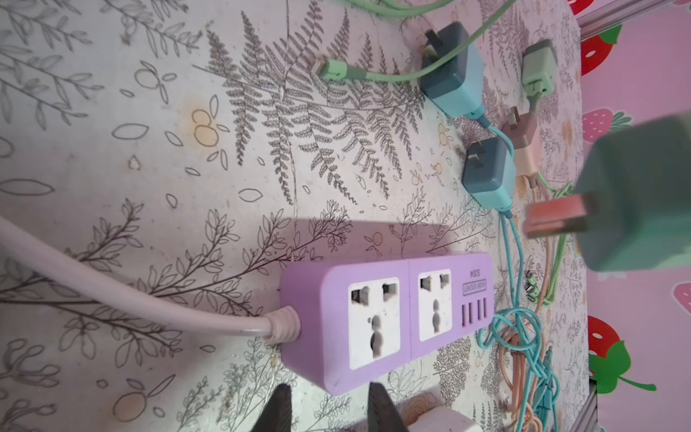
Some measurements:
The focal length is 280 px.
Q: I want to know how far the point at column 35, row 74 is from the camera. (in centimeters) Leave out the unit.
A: 7.9
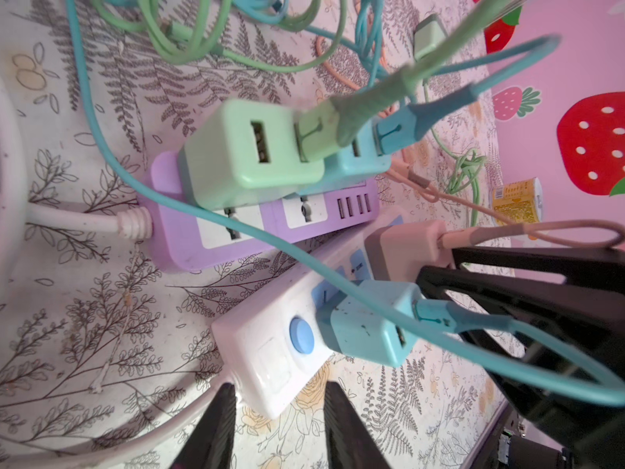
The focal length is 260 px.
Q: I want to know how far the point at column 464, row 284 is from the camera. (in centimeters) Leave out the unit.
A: 15.7
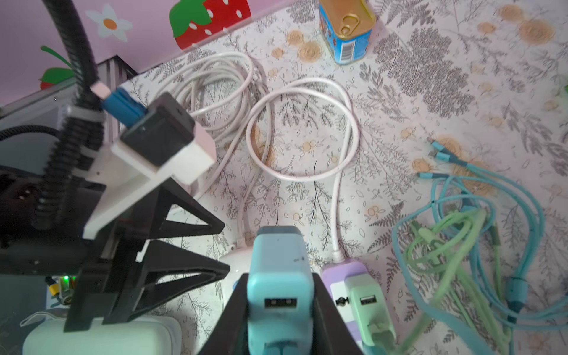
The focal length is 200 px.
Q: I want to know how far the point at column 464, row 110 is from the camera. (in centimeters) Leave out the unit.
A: 26.1
